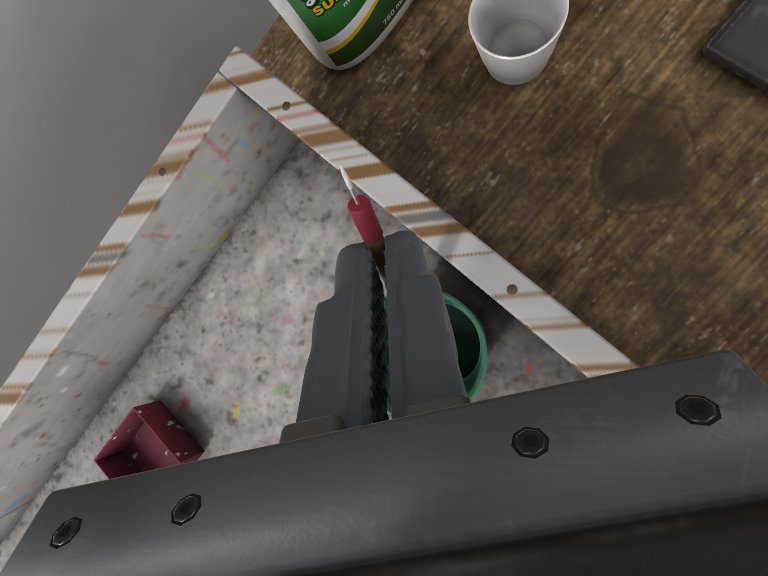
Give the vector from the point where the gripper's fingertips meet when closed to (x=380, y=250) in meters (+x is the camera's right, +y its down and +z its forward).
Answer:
(-0.001, -0.003, -0.008)

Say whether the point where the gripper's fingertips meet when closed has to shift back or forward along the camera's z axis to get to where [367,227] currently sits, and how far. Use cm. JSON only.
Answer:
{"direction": "back", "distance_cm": 1.9}

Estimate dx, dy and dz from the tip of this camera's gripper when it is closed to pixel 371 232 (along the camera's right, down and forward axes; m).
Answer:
(-0.004, -0.008, -0.017)

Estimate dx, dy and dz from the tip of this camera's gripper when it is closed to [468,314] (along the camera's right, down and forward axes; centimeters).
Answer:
(3.6, 2.0, 4.3)

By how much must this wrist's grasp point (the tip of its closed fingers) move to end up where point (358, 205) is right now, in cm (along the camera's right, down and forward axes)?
(-0.7, -1.5, -2.4)

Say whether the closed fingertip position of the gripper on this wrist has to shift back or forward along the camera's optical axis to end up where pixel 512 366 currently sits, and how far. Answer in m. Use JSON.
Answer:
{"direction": "forward", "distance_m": 0.105}

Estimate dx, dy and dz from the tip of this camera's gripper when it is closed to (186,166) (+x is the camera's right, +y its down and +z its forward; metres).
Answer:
(-0.105, -0.056, 0.089)

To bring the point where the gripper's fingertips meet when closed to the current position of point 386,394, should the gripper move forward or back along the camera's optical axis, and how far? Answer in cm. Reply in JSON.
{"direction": "back", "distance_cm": 3.9}

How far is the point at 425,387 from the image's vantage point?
0.089m

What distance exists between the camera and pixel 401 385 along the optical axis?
0.305 ft

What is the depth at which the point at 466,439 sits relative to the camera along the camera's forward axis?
0.063 meters

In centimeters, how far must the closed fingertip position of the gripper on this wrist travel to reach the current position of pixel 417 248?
2.1

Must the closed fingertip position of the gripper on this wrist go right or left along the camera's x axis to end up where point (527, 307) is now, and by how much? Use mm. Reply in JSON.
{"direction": "right", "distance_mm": 60}

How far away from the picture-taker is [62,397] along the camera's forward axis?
0.972 feet

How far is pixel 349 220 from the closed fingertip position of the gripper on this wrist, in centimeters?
14.1

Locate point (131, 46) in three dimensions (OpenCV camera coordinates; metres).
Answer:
(-0.212, -0.203, 0.384)

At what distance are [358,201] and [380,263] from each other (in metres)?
0.028

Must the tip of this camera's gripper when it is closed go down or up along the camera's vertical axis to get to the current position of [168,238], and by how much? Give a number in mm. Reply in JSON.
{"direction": "up", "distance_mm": 21}
